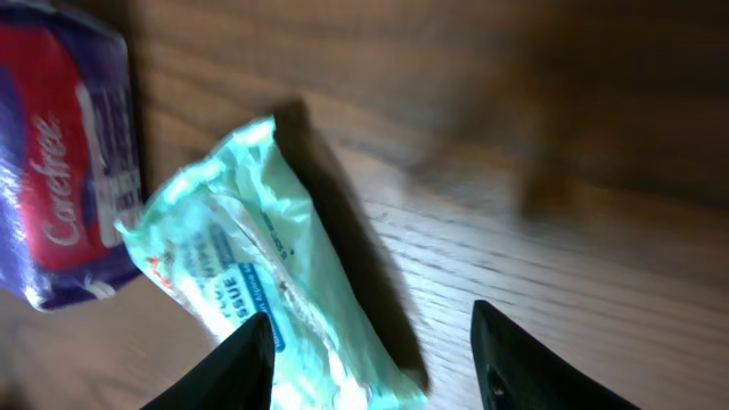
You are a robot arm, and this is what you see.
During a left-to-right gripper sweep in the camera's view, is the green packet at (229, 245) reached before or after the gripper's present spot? before
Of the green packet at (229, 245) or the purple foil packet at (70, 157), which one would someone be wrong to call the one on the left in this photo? the green packet
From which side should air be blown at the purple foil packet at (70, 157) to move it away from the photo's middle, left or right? right
